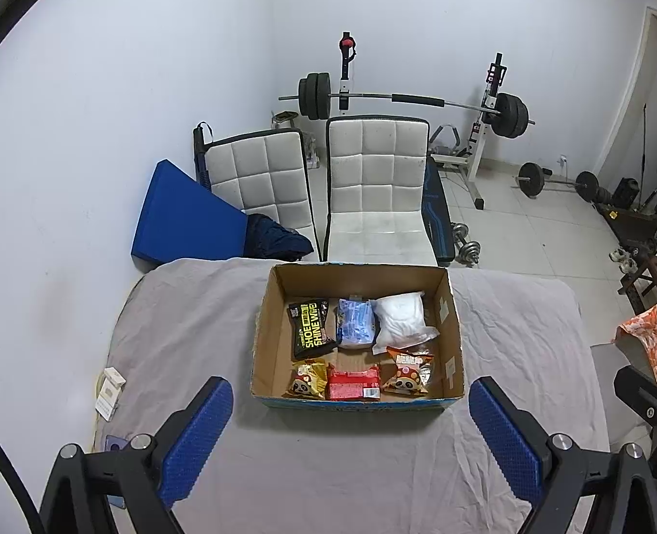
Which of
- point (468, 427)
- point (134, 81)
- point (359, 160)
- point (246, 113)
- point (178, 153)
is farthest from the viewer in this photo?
point (246, 113)

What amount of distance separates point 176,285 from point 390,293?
500mm

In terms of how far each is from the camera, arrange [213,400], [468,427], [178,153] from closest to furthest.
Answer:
[213,400]
[468,427]
[178,153]

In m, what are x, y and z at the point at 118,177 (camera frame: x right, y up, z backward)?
(-0.527, 0.235, -0.585)

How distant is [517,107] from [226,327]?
79.14 inches

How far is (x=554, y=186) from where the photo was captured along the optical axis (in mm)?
2184

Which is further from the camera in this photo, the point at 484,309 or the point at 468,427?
the point at 484,309

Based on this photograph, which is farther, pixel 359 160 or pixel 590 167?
pixel 590 167

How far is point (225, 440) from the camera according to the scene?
44.9cm

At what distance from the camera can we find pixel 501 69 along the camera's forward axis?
1368mm

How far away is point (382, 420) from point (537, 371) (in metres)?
0.355

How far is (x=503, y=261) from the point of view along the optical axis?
1.611m

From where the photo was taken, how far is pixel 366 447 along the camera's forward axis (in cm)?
43.6

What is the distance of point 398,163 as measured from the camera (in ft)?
3.652

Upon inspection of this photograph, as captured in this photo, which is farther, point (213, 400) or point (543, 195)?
point (543, 195)

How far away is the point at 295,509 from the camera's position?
36.9cm

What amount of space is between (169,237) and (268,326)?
1.495 feet

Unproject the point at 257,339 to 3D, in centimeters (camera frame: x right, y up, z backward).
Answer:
(-11.9, -11.8, -47.0)

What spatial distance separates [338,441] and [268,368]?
0.593ft

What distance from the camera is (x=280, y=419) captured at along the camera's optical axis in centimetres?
47.5

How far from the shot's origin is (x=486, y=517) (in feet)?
1.051

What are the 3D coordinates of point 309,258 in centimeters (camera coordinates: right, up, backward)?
(-7.2, 3.2, -112.0)

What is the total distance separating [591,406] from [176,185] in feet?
4.032
